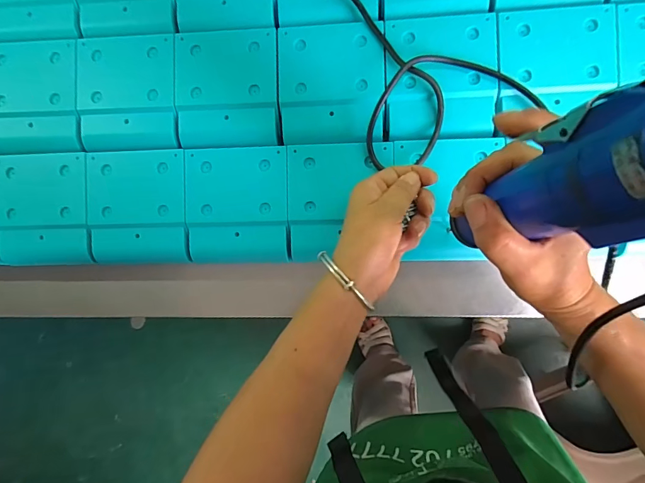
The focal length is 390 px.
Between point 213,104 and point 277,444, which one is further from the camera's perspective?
point 213,104

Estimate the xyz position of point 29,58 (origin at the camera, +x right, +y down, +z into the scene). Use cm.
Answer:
(-29.9, -18.7, 39.3)

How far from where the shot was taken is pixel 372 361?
3.444ft

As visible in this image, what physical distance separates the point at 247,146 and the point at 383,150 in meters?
0.134

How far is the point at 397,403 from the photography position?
805 millimetres

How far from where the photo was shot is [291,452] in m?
0.260

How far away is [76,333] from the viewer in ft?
3.935

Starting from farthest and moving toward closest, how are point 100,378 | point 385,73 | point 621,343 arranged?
point 100,378 → point 385,73 → point 621,343

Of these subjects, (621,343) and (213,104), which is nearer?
(621,343)

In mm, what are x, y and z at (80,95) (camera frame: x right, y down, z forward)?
(-244, -148, 389)

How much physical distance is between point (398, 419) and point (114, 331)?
93.2 cm

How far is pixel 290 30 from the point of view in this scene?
376mm

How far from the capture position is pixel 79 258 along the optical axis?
0.397 meters

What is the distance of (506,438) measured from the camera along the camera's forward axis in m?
0.534

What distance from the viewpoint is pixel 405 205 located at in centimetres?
31.3

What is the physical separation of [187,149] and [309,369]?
246 mm

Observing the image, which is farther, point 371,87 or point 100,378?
point 100,378

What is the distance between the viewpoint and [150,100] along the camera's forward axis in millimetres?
387

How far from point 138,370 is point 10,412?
43.5 cm

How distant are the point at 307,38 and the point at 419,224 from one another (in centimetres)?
21.3

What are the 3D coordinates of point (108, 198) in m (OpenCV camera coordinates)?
(-0.217, -0.044, 0.391)

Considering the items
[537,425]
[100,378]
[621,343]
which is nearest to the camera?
[621,343]

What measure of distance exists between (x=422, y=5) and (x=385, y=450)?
59.5 cm
